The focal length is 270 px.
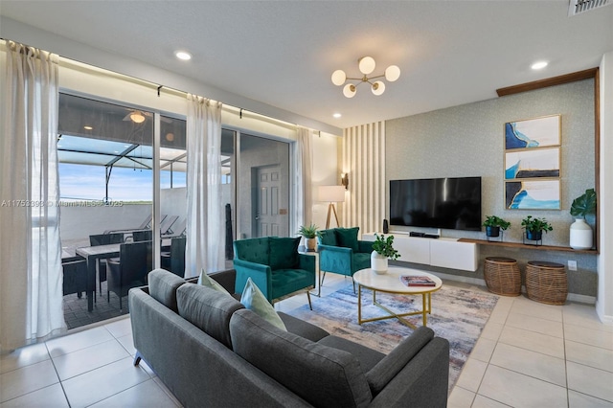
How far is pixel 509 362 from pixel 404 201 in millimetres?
3018

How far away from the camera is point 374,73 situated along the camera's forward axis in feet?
10.7

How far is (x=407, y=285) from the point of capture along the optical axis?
2.64 metres

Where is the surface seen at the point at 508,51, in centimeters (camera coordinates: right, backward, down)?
(206, -280, -156)

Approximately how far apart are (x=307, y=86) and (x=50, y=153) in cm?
286

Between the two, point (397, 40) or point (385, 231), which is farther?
point (385, 231)

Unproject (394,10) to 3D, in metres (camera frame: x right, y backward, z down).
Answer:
(0.70, -2.19, -1.55)

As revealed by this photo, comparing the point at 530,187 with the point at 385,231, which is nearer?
the point at 530,187

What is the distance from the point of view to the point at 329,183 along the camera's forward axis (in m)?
5.80

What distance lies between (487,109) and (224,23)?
388 centimetres

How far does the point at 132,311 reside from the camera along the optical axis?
2.06 metres

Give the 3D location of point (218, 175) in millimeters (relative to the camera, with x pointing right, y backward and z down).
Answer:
(-1184, -3705, -382)

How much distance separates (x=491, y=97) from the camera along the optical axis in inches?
159

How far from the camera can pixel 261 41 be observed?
2.62 m

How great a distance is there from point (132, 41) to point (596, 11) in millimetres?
4045

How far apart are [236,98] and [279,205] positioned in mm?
1999

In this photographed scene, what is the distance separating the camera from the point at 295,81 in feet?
11.5

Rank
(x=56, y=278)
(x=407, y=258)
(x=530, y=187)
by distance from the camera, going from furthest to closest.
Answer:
(x=407, y=258)
(x=530, y=187)
(x=56, y=278)

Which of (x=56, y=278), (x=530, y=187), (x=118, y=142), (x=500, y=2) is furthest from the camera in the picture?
(x=530, y=187)

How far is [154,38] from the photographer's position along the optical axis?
2.57 m

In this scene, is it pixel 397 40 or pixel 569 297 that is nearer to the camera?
pixel 397 40

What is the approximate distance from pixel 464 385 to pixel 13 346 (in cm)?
365

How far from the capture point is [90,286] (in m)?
3.02
